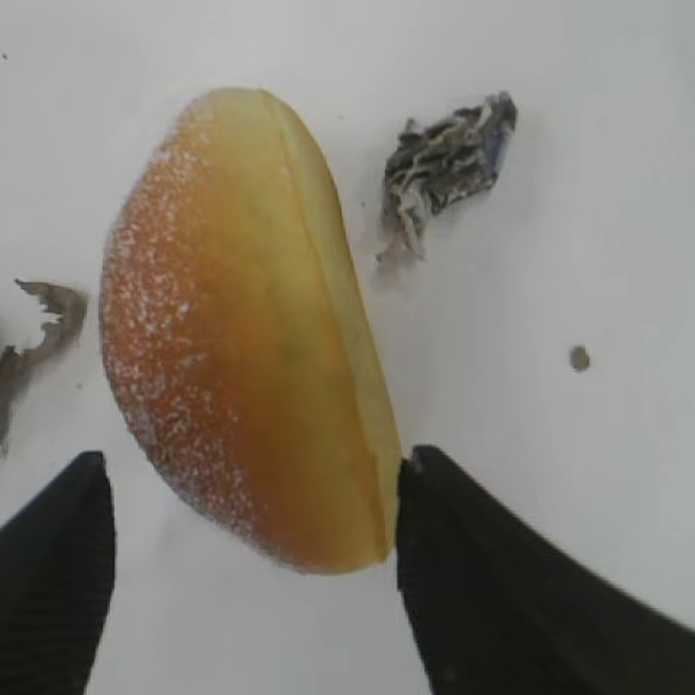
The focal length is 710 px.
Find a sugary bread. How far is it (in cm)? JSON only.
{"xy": [242, 320], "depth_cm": 14.7}
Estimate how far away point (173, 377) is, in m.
0.15
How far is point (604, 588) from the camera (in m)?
0.08
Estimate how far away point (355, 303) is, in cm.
17.1
